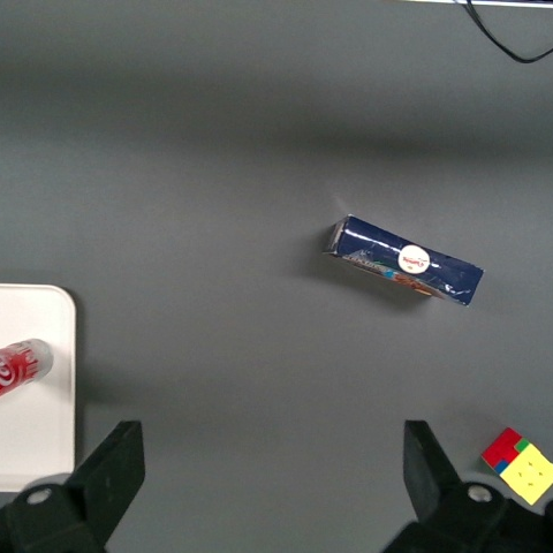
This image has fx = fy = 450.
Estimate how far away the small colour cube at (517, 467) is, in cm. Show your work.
Real size ≈ 5.5 cm
Opposite edges: (505, 481), (536, 448)
Size in the image = sqrt((536 - 505)^2 + (481 - 448)^2) = 45 px
Depth = focal length * real size / size in the image = 450 * 5.5 / 45 = 55.0 cm
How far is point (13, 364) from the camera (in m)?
0.491
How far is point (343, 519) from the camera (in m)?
0.591
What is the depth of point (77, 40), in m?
0.557
